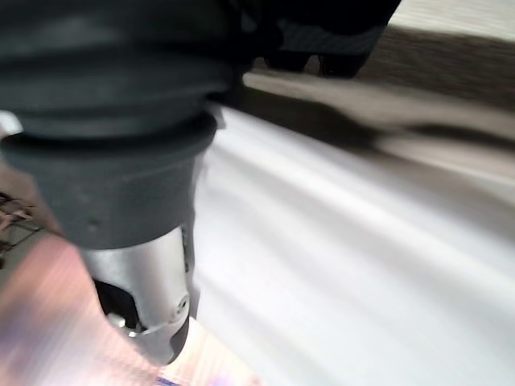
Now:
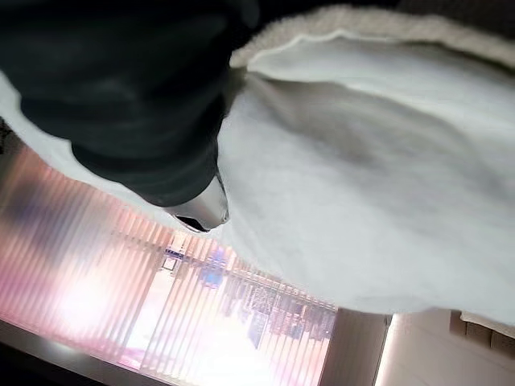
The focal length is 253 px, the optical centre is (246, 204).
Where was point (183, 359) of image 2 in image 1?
out of view
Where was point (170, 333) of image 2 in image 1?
out of view
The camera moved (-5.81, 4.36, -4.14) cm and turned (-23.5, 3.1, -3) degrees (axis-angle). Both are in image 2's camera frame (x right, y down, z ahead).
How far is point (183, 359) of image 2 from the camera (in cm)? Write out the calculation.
Match in image 1: out of view, so can't triangulate
Depth ≈ 164.8 cm
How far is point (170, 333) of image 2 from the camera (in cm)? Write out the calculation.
Match in image 1: out of view, so can't triangulate
Depth ≈ 165.9 cm
